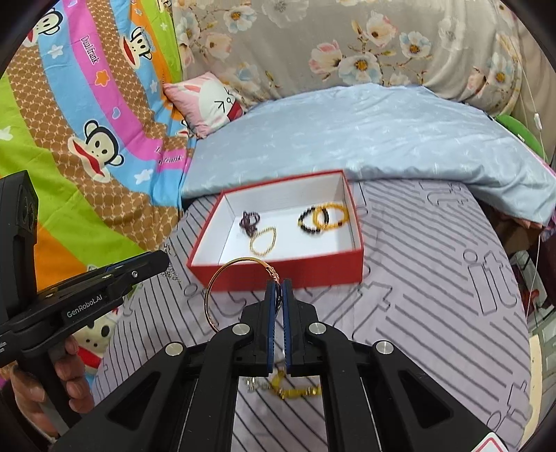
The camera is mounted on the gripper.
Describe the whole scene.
An open box with a few ring-shaped items sits on a grey striped cloth, with a black gripper in front holding a thin loop. Behind it are a light blue cloth and a floral fabric, and a bright cartoon-print fabric hangs on the left. A hand is partly visible at the left edge.
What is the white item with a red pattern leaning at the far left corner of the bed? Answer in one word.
Pillow
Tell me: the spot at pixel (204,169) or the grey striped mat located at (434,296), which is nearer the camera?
The grey striped mat located at (434,296)
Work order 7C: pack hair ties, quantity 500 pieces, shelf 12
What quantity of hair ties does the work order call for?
500 pieces
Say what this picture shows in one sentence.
A black gripper holds a thin gold-coloured ring in front of an open red and white box with several small loops inside.
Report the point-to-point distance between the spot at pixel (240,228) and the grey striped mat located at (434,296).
13.6 inches
